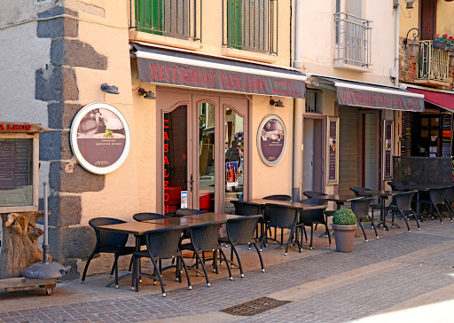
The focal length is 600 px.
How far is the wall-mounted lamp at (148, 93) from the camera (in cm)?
948.4
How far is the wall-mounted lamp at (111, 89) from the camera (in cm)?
857.8
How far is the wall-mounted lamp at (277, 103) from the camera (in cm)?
1231.2
